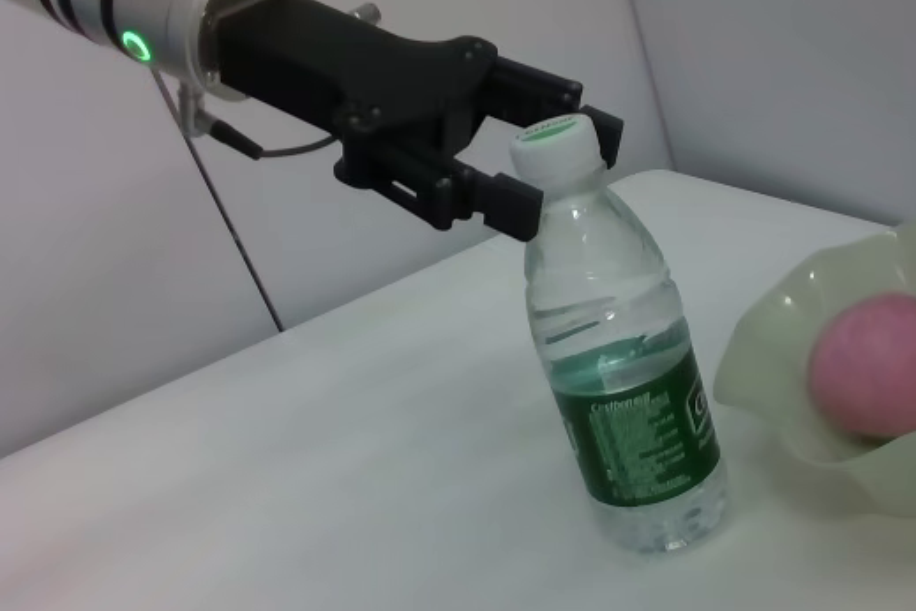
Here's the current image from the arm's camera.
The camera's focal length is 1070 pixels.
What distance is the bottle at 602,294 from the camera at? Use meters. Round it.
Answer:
0.39 meters
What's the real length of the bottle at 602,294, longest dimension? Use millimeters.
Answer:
179 millimeters
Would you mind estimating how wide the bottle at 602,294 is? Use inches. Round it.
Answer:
2 inches
